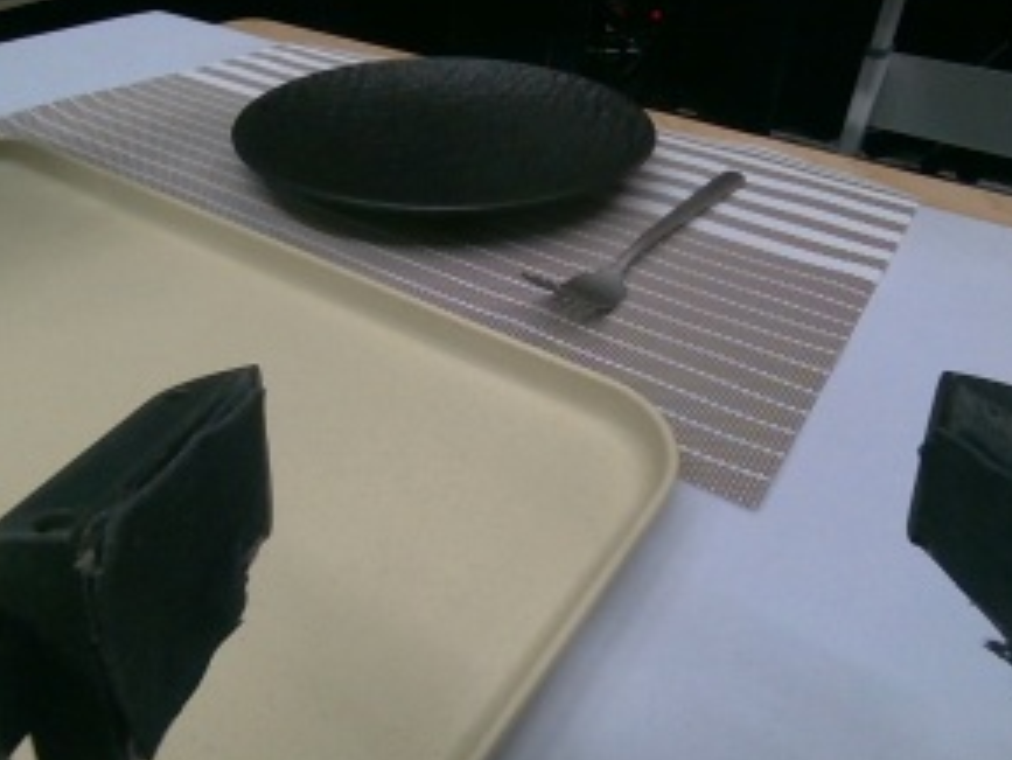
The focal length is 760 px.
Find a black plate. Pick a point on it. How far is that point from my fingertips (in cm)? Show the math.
Where the fingertips would meet: pixel (573, 425), depth ≈ 11.2 cm
Black plate: pixel (407, 134), depth ≈ 40.1 cm
Forward = object depth − fingertip depth = 40.1 − 11.2 = 28.9 cm
Right of the fingertips ≈ -6.4 cm
Down from the fingertips ≈ -13.2 cm
Total distance = √(forward² + right² + down²) = √(28.9² + (-6.4)² + (-13.2)²) = 32.4 cm
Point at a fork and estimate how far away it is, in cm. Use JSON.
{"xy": [590, 295], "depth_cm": 29.7}
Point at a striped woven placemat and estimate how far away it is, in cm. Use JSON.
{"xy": [723, 341], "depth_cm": 27.8}
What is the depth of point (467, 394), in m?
0.245
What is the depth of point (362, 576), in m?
0.190
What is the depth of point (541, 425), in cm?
23.4
